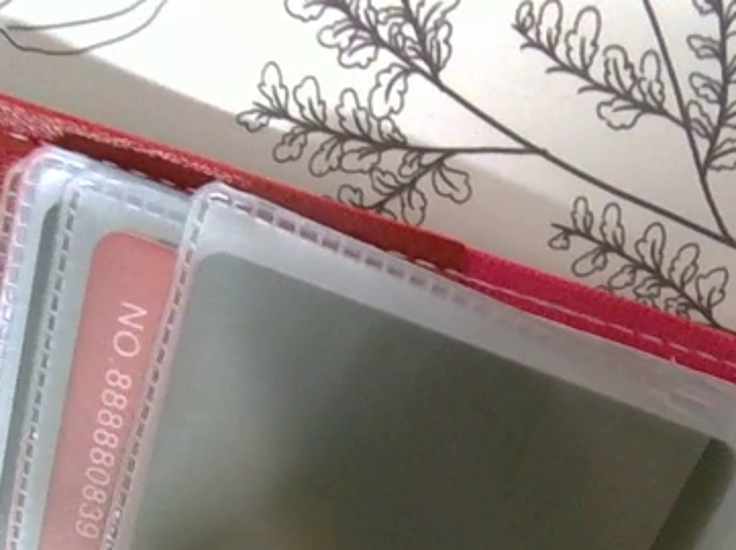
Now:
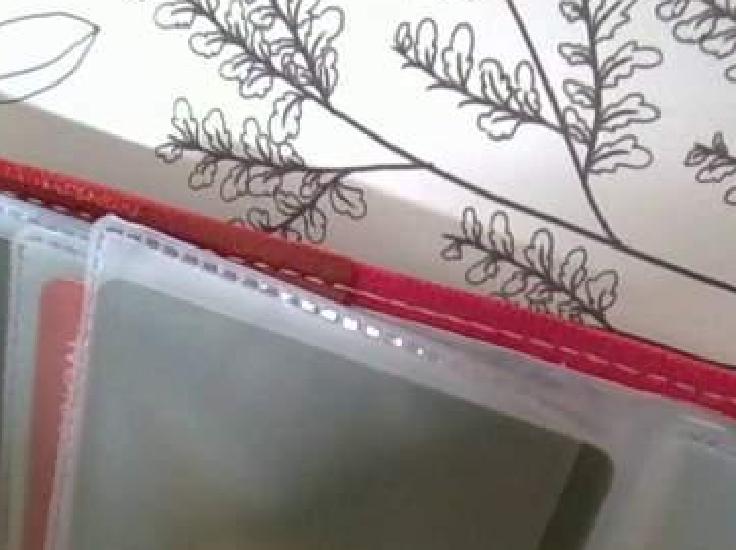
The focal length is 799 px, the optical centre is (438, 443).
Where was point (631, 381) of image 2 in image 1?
out of view
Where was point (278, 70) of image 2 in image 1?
[384, 40]
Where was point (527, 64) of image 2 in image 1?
[653, 53]
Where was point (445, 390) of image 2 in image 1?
[567, 383]
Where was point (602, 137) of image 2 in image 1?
[724, 133]
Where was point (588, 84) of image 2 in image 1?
[715, 79]
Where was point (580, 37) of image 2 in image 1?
[710, 30]
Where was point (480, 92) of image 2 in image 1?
[602, 79]
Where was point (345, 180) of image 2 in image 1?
[450, 161]
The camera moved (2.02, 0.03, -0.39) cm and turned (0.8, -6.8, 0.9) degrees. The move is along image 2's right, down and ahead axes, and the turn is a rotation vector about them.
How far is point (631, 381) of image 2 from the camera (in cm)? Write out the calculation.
Match in image 1: out of view, so can't triangulate
Depth ≈ 7.9 cm
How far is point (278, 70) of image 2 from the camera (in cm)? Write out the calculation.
Match in image 1: (384, 40)
Lens distortion: small
Without the rotation = (384, 40) rotated by (-0.8, 6.8, -0.9) degrees = (473, 55)
Disparity in x = 473 − 278 = 195 px
Pixels from centre = 473 − 438 = 35 px
Depth = (focal length × move right − pixels from centre × move ahead) / disparity = (799 × 2.02 − 35 × (-0.39)) / 195 = (1613.98 − (-13.65)) / 195 = 1627.63 / 195 = 8.3 cm
